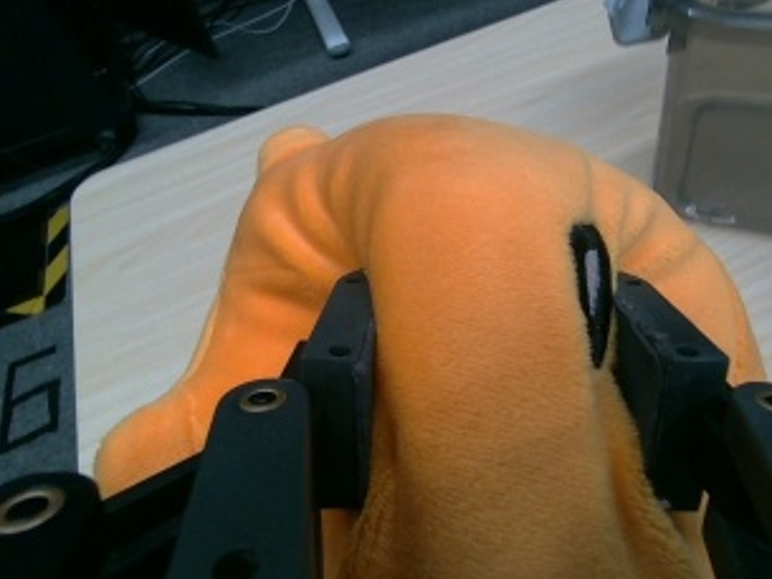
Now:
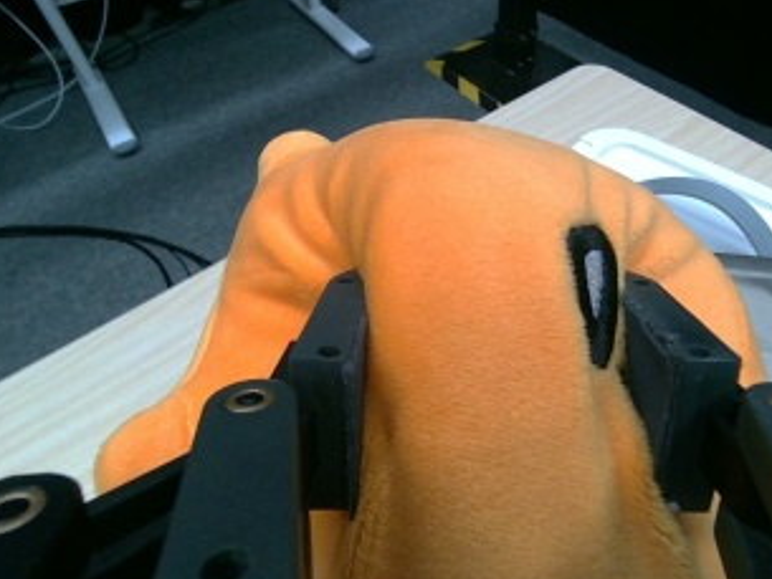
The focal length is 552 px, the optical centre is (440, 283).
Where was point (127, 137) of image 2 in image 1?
[343, 41]
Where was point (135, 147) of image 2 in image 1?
[348, 51]
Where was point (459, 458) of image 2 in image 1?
moved
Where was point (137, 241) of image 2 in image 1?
hidden
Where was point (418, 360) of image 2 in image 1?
moved
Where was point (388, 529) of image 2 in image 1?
moved
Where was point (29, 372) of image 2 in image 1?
[389, 65]
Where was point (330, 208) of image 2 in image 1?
moved
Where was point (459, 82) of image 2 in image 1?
hidden
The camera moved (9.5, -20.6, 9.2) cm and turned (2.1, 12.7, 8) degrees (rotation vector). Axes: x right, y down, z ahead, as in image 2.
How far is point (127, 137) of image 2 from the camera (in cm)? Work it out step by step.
Match in image 1: (343, 41)
Lens distortion: small
Without the rotation = (343, 41) rotated by (-2.1, -12.7, -8) degrees = (178, 73)
Disparity in y = 73 - 137 = -64 px
Pixels from centre = 73 - 283 = -210 px
Depth = (focal length × move down - pixels from centre × move ahead) / disparity = (552 × (-20.6) - (-210) × 9.2) / (-64) = (-11371.2 - (-1932)) / (-64) = -9439.2 / (-64) = 147.5 cm
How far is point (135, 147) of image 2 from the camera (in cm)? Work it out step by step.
Match in image 1: (348, 51)
Lens distortion: small
Without the rotation = (348, 51) rotated by (-2.1, -12.7, -8) degrees = (185, 84)
Disparity in y = 84 - 147 = -63 px
Pixels from centre = 84 - 283 = -199 px
Depth = (focal length × move down - pixels from centre × move ahead) / disparity = (552 × (-20.6) - (-199) × 9.2) / (-63) = (-11371.2 - (-1830.8)) / (-63) = -9540.4 / (-63) = 151.4 cm
